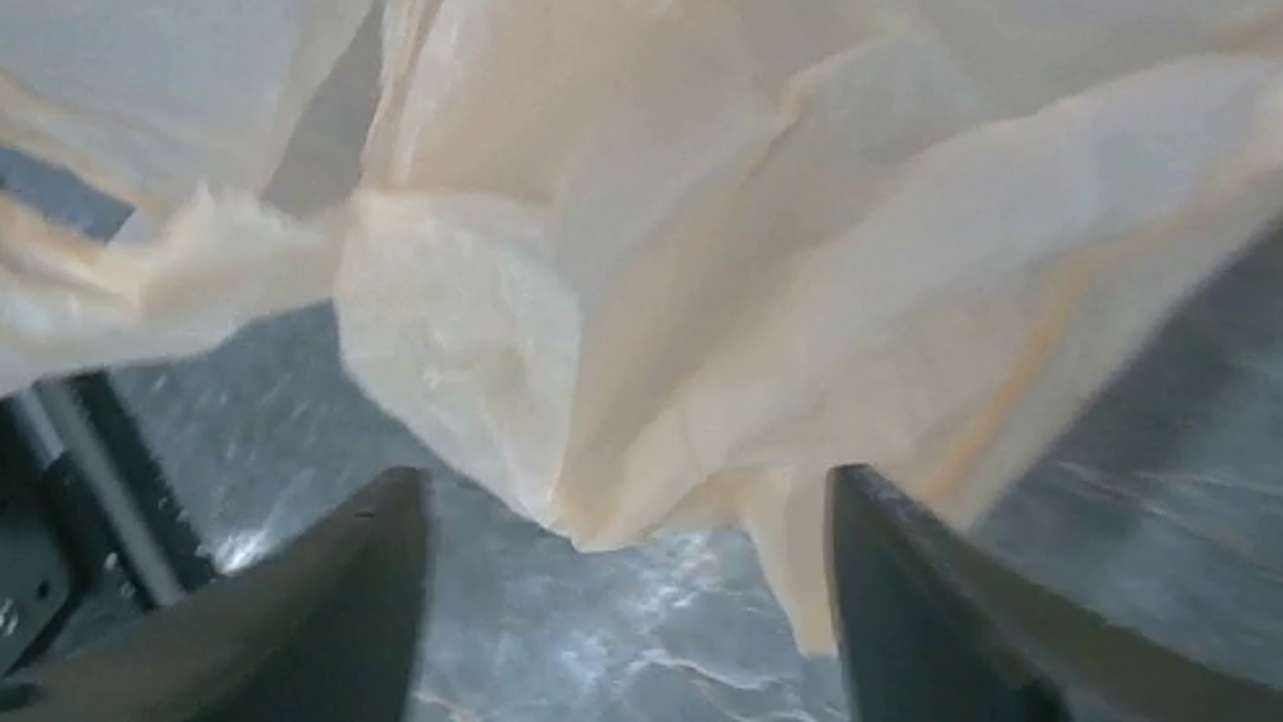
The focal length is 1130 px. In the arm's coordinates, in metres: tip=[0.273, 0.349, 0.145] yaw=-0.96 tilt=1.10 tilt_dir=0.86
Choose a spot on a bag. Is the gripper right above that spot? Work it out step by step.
Bag: pixel (790, 123)
Where the gripper would land: (737, 498)
Offset right in the image ~ 0.009 m
Offset up in the image ~ 0.065 m
Image right, in the arm's axes = (cos(yaw), sin(yaw)) = (cos(-0.96), sin(-0.96)) = (0.574, -0.819)
Image up, in the arm's axes = (-sin(yaw), cos(yaw)) = (0.819, 0.574)
Move = offset right * image right + offset up * image up = 0.009 * (0.574, -0.819) + 0.065 * (0.819, 0.574) = (0.058, 0.030) m
New position = tip + move = (0.273, 0.349) + (0.058, 0.030) = (0.331, 0.379) m
Distance to move = sqrt(0.058**2 + 0.030**2) = 0.065 m
Lined up (within 0.02 m)? 0.065 >= 0.02, so no
